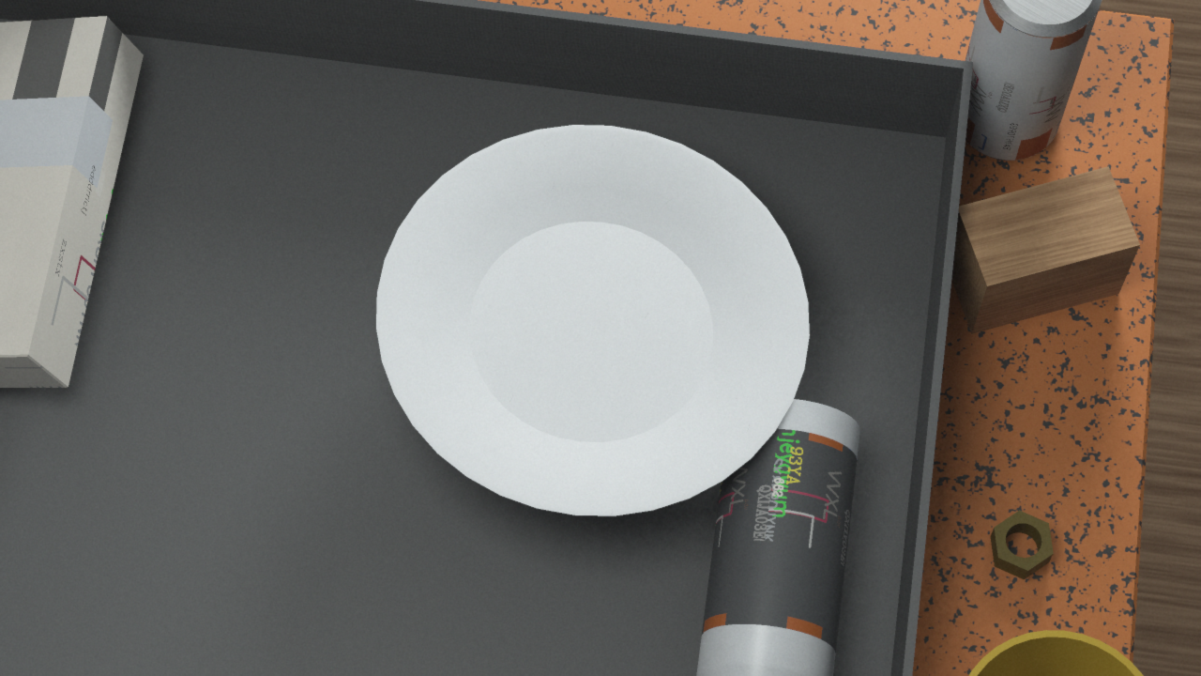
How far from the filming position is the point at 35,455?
134.4 cm

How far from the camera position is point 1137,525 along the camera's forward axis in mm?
1336

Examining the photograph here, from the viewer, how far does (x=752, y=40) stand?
53.13 inches

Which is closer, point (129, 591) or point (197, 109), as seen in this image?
point (129, 591)

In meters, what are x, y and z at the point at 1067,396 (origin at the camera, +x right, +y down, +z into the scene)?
(0.223, 0.028, 1.361)

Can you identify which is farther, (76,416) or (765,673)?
(76,416)

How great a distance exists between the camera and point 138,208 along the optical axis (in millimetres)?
1393

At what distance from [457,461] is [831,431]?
0.17 meters

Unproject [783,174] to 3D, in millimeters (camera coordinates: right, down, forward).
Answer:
(90, -80, 1403)

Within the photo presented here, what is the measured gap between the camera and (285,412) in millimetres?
1353

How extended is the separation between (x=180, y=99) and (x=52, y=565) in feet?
0.81

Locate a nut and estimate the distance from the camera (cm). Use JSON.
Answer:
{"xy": [1028, 529], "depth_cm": 132.7}

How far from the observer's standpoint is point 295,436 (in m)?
1.35

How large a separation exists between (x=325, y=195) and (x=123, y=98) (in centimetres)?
10.8

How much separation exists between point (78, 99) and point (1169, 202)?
4.214ft

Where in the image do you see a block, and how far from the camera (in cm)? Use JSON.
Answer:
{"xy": [1041, 250], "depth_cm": 132.8}

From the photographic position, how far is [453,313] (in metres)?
1.31

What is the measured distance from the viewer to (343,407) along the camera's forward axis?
135.4 cm
